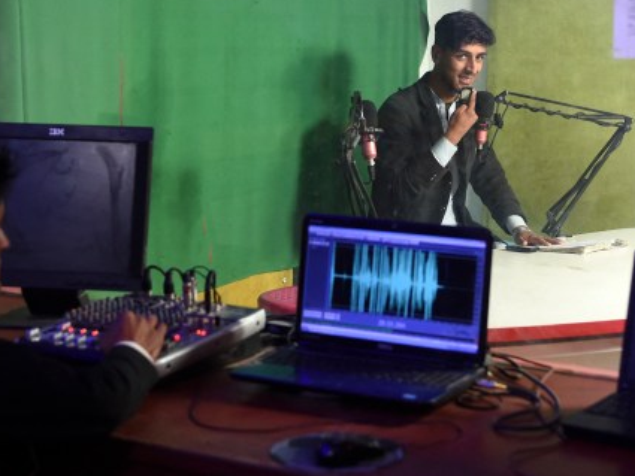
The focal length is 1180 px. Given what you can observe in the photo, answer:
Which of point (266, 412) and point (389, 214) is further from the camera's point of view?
point (389, 214)

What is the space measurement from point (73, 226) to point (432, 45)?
2637mm

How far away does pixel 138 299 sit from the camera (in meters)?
2.14

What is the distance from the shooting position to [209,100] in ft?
12.3

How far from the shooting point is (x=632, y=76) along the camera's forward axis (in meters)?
4.93

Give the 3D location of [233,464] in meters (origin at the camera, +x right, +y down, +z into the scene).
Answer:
(-0.11, 0.30, 1.58)

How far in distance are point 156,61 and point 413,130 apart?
1103 millimetres

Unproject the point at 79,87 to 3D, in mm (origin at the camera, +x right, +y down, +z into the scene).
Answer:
(-642, -408, 3201)

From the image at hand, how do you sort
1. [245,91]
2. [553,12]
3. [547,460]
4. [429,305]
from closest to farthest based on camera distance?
[547,460] → [429,305] → [245,91] → [553,12]

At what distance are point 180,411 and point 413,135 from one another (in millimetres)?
2547

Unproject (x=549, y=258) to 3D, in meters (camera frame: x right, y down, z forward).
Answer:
(0.69, 0.06, 3.50)

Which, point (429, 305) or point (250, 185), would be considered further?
point (250, 185)

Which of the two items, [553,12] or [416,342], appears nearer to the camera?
[416,342]

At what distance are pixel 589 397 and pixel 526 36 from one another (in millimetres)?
3298

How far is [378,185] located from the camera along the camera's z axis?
14.0ft

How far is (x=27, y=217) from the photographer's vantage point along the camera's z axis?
7.21 ft

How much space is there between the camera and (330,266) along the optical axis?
2.00 metres

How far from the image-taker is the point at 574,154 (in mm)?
4962

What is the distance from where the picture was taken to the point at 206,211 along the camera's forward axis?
378 centimetres

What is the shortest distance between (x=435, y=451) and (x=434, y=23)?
3.36 metres

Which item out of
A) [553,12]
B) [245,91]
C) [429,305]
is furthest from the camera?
[553,12]

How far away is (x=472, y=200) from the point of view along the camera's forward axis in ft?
14.4

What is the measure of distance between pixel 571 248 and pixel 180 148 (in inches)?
48.9
